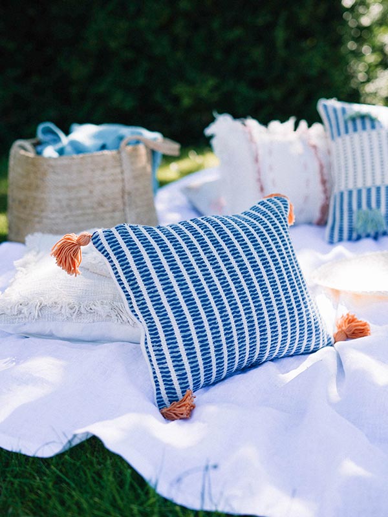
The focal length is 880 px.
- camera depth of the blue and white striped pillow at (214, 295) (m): 1.81
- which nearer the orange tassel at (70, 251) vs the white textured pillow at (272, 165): orange tassel
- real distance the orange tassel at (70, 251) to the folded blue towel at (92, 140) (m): 0.90
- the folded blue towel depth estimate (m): 2.64
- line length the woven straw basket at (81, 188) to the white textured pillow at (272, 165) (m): 0.55
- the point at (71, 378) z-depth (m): 1.81
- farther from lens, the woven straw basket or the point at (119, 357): woven straw basket
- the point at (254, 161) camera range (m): 2.51
